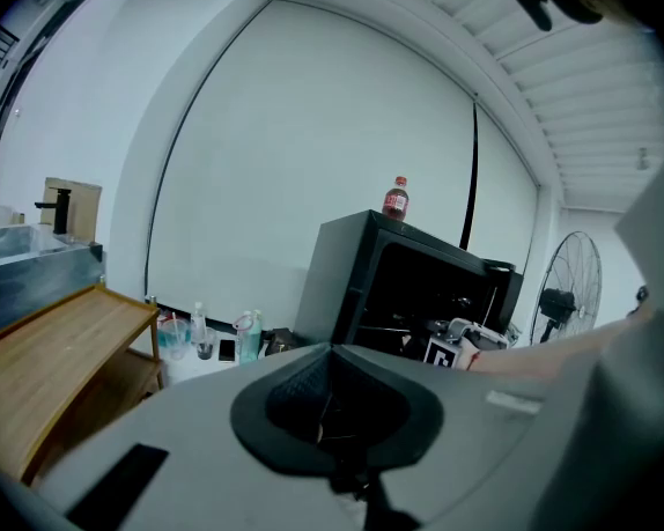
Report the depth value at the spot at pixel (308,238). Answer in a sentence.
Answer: From the lens, the spot at pixel (308,238) is about 0.749 m away.
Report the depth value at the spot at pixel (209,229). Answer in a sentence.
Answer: From the lens, the spot at pixel (209,229) is about 0.639 m away.
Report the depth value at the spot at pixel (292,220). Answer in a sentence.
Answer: From the lens, the spot at pixel (292,220) is about 0.717 m away.
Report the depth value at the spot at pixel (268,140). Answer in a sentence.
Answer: From the lens, the spot at pixel (268,140) is about 0.628 m away.
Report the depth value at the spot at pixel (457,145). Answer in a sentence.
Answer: From the lens, the spot at pixel (457,145) is about 0.890 m away.
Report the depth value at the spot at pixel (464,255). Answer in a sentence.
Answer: From the lens, the spot at pixel (464,255) is about 0.276 m away.
